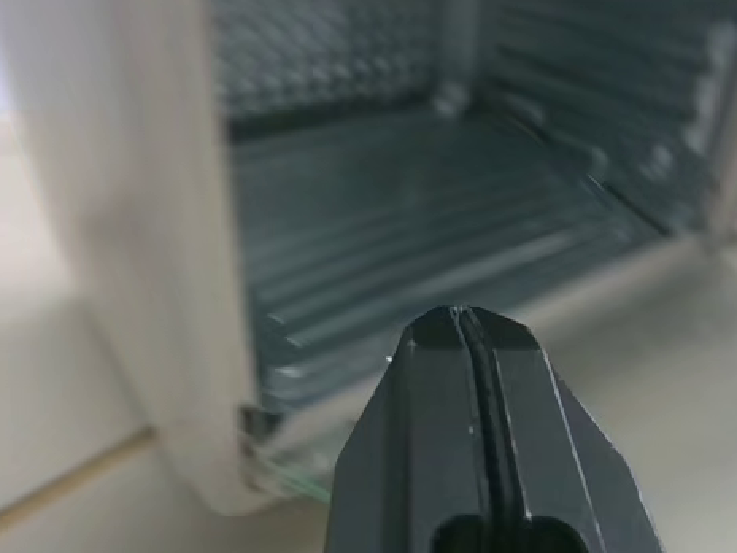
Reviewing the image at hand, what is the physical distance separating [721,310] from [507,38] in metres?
0.209

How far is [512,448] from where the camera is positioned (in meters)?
0.063

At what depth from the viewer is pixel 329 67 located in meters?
0.376

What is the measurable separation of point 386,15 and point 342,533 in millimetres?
362

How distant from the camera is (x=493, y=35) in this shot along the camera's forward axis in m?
0.392

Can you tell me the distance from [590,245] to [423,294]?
0.303 feet

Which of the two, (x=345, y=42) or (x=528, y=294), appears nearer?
(x=528, y=294)

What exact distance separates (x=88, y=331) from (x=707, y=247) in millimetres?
295

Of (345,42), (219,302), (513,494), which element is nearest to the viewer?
(513,494)

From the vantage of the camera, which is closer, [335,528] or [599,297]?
[335,528]

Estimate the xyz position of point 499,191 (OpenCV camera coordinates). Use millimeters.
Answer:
(69, -45, 327)

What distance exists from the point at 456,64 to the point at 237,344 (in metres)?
0.305

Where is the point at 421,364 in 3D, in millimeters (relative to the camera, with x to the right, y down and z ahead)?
(6, 10, 73)

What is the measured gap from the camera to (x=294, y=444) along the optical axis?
180 millimetres

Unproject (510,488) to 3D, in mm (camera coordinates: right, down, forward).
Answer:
(14, 21, 60)

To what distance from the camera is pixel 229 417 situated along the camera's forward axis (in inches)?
6.65

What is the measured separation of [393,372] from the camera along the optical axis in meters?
0.077

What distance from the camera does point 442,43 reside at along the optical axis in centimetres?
40.1

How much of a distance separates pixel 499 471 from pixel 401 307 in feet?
0.597

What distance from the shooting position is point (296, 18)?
0.349 m

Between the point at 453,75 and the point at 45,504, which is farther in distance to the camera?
the point at 453,75

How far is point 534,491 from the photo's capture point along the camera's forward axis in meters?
0.059

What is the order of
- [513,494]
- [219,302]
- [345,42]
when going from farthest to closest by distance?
[345,42]
[219,302]
[513,494]
